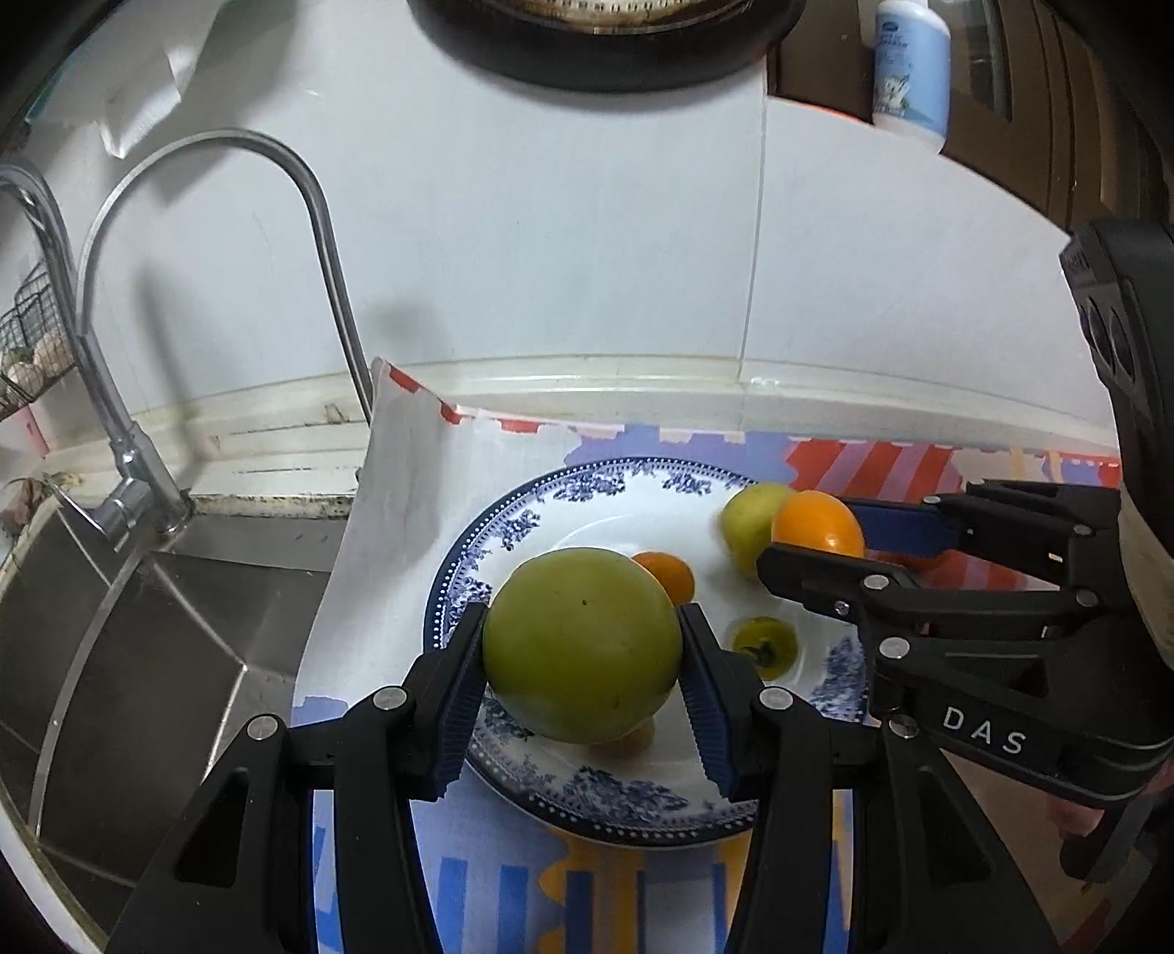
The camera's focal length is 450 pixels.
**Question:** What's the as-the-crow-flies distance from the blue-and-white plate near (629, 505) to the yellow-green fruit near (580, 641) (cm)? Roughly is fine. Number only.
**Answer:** 18

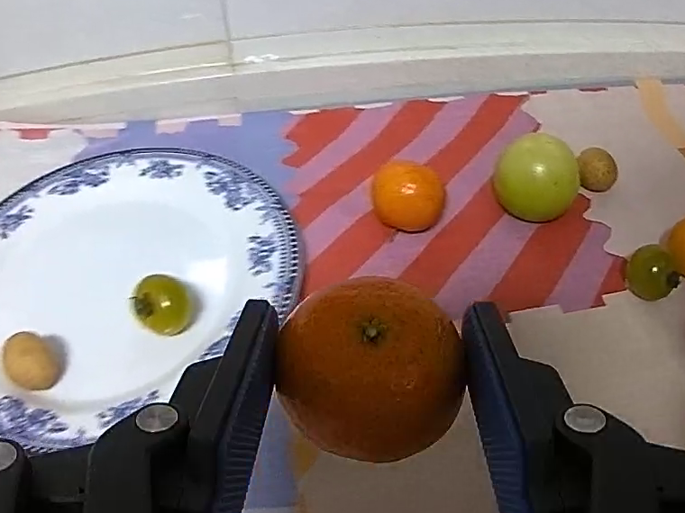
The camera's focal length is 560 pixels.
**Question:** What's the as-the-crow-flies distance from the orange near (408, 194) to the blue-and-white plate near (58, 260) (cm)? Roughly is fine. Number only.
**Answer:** 20

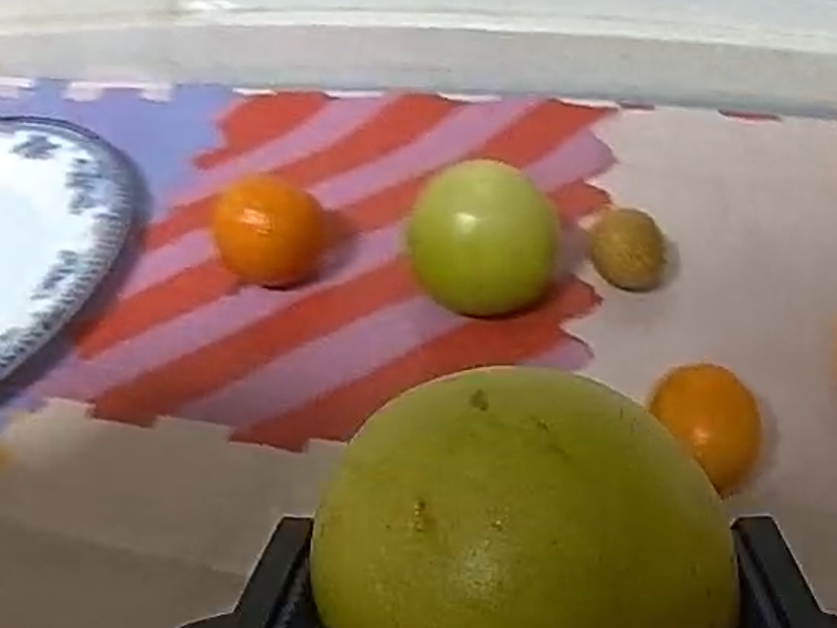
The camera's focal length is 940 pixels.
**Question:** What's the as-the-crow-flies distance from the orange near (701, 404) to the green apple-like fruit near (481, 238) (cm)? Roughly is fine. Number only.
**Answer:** 9

